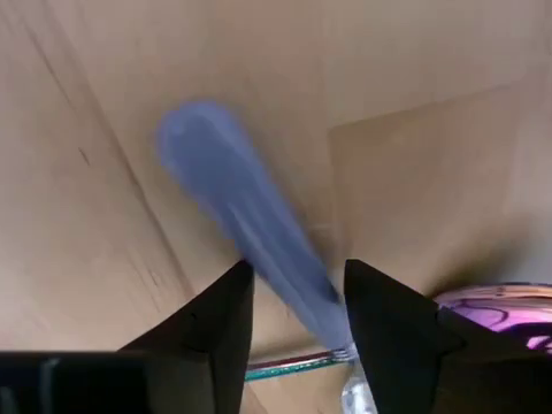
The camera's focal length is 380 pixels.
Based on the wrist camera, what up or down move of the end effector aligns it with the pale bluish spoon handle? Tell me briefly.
Should be 2.2 centimeters up.
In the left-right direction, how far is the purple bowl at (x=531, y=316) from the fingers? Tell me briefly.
5.5 centimeters to the right, roughly.
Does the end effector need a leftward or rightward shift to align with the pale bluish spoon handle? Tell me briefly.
It's left for the pale bluish spoon handle.
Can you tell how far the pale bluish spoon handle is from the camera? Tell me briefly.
8.8 centimeters from the camera.
